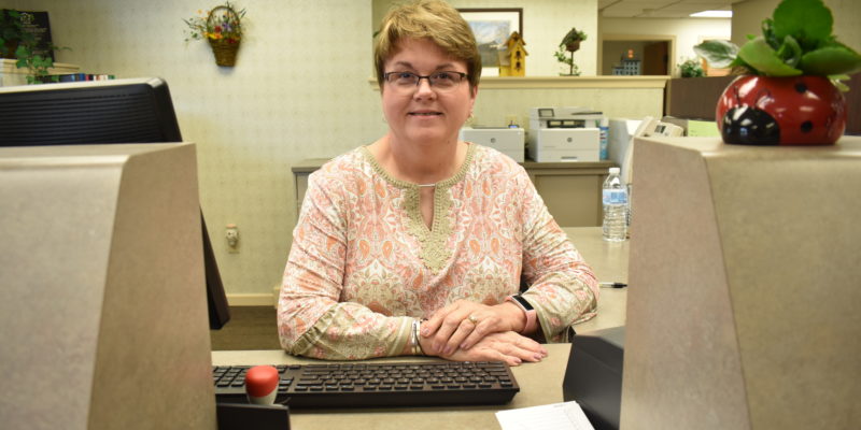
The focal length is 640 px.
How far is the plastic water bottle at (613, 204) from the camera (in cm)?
236.5
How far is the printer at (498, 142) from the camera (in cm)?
381.8
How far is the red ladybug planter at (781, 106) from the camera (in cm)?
56.6
